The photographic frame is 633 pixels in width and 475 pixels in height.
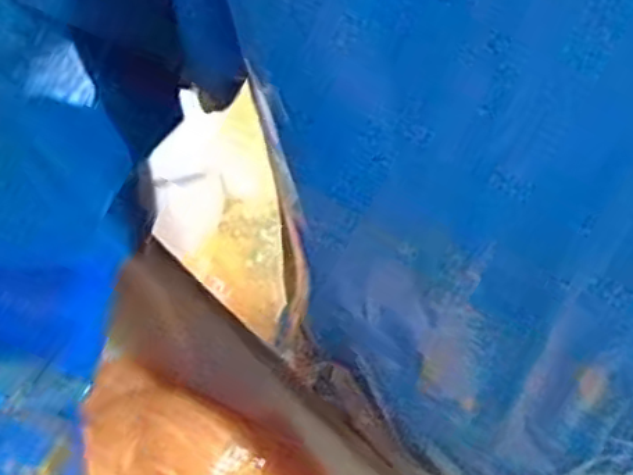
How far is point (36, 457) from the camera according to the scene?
12.47 inches

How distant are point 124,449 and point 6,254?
0.112 m

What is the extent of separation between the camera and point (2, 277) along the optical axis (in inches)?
12.55

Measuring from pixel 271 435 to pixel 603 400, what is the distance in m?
0.183

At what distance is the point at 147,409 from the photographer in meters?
0.388

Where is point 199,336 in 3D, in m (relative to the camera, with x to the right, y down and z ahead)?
(-0.054, 0.046, 0.396)

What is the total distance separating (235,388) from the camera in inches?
15.16

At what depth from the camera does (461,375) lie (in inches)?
10.46

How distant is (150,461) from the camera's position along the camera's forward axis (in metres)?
0.376

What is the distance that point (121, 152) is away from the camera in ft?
1.076

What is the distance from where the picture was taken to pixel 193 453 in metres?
0.373

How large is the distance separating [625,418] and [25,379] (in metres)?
0.214

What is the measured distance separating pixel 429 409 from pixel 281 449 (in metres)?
0.095

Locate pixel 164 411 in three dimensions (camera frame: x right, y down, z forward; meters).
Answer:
(-0.068, 0.079, 0.383)

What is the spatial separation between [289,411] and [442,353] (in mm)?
137

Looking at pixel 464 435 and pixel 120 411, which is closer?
pixel 464 435

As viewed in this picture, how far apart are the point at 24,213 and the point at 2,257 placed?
18 mm

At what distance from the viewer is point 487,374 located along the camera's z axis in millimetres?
255

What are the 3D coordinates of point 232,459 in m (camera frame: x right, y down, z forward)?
(-0.036, 0.097, 0.371)
